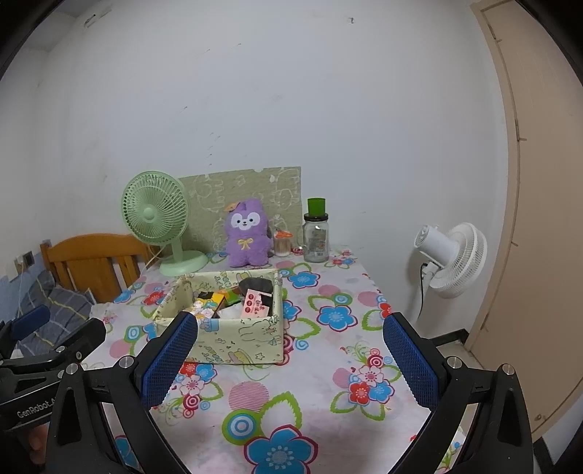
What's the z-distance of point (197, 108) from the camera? 62.0 cm
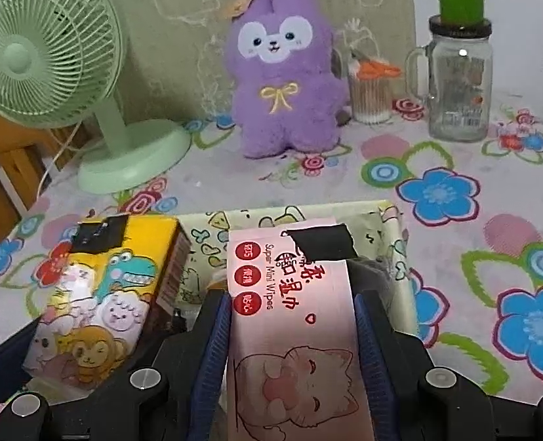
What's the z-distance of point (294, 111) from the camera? 44.9 cm
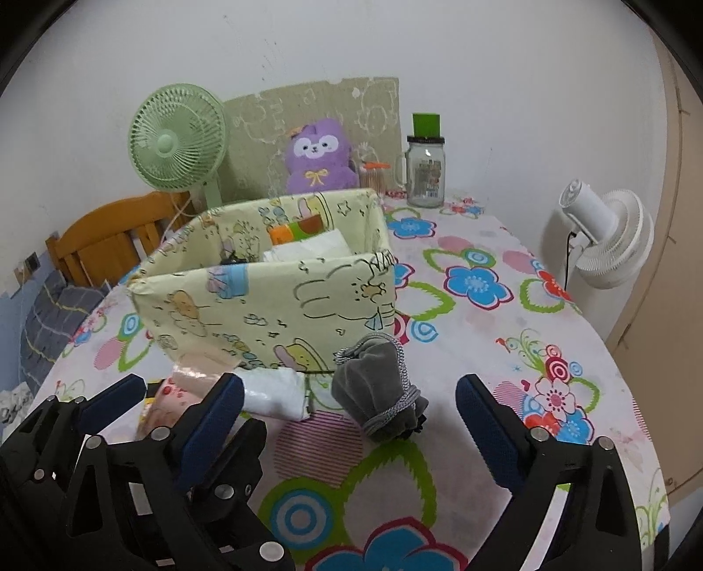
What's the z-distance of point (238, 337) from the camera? 17.7 cm
